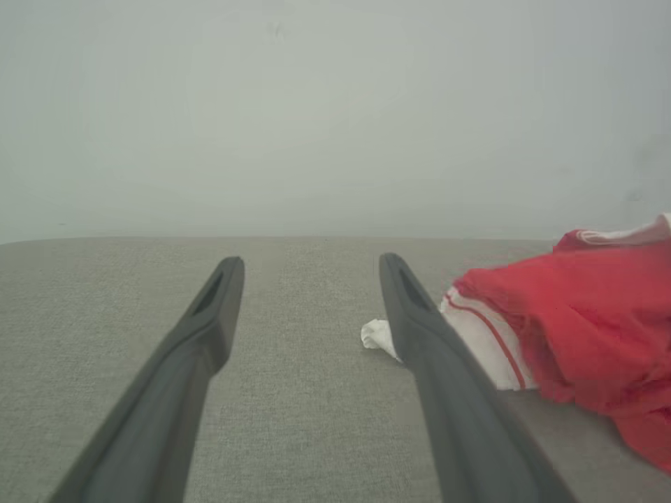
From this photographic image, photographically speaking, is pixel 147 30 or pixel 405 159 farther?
pixel 405 159

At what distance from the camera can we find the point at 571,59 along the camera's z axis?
0.56 m

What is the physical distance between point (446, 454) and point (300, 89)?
556 mm

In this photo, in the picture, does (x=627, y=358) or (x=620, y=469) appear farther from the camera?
(x=620, y=469)

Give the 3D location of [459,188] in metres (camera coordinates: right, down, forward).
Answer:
(0.234, -0.119, 0.651)

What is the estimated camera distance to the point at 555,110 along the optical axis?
0.60 m

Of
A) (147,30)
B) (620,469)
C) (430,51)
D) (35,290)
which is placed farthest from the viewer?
(430,51)

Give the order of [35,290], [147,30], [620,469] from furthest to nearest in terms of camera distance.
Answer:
[147,30]
[35,290]
[620,469]

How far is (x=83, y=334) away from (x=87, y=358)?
31 mm

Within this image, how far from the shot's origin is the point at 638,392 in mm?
201

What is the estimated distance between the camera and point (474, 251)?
18.06 inches

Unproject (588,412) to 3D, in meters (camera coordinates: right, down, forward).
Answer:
(0.184, 0.117, 0.248)

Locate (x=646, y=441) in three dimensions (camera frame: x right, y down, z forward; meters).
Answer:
(0.196, 0.121, 0.212)

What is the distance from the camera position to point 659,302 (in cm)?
18.7

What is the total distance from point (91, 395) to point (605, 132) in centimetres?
85.2

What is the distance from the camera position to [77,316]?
292 millimetres

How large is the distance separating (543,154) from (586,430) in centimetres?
55.1

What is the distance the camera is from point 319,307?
325 mm

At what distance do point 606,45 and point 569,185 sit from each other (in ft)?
0.82

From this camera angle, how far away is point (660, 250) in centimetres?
20.3

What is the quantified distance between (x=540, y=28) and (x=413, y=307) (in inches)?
26.04

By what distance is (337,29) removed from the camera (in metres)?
0.50

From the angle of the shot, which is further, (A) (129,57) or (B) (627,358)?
(A) (129,57)
